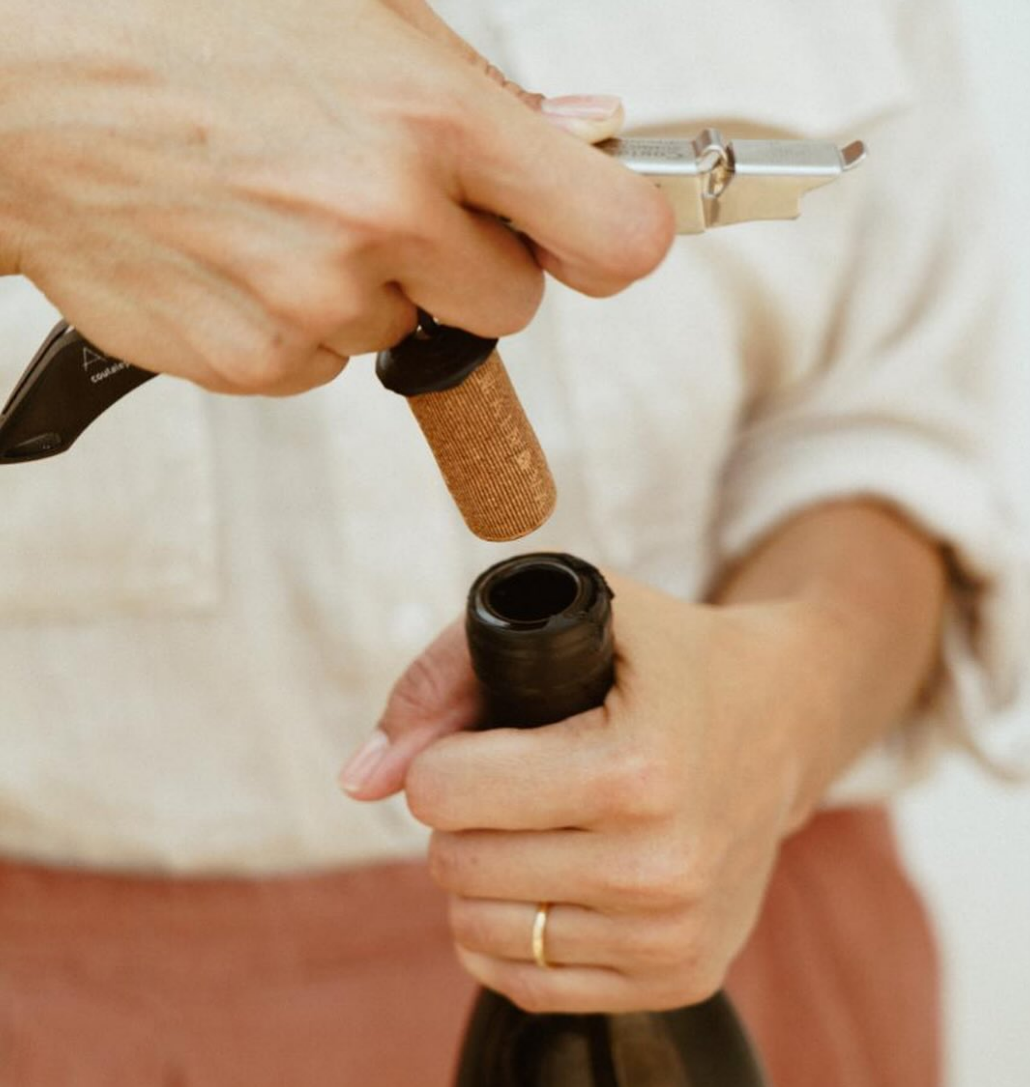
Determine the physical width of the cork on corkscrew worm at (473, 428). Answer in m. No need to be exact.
0.02 m.
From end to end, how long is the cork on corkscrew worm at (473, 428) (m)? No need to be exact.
0.05 m.
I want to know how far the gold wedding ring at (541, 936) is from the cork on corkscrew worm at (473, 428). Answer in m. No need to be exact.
0.14 m.
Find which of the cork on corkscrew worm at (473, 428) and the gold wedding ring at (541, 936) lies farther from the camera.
The gold wedding ring.
